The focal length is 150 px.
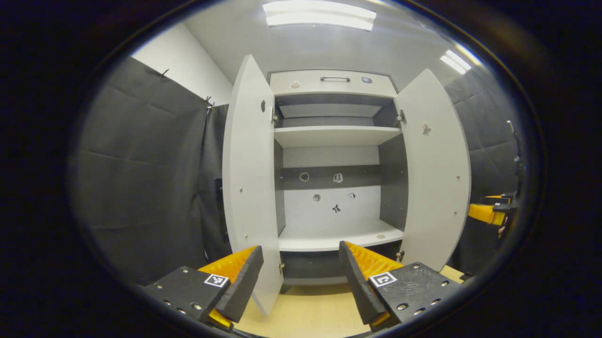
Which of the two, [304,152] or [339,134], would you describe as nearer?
[339,134]

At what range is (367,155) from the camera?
62.1cm

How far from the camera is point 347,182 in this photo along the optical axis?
61.8 centimetres

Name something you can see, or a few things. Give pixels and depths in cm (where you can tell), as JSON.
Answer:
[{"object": "back panel", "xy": [329, 206], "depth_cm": 62.0}, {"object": "cabinet", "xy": [335, 188], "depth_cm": 62.0}, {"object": "bare shelves", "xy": [335, 135], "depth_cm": 47.0}, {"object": "handle", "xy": [335, 79]}]

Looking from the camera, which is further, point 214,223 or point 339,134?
point 214,223

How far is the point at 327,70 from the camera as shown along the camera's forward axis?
0.432 m

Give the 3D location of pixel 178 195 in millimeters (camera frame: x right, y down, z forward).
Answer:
(-797, 180, 733)

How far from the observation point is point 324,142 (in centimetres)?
56.4

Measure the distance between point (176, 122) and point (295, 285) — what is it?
128.0 centimetres

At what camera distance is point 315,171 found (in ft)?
2.049

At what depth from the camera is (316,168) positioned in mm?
624

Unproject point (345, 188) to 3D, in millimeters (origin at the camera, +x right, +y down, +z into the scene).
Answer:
(197, 86, 618)

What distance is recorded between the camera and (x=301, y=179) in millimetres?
628

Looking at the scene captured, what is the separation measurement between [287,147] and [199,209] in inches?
31.85

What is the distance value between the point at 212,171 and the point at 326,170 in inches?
29.12

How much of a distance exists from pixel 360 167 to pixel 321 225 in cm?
33.4

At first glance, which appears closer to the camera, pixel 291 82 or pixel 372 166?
pixel 291 82

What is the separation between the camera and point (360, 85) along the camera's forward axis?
1.394 ft
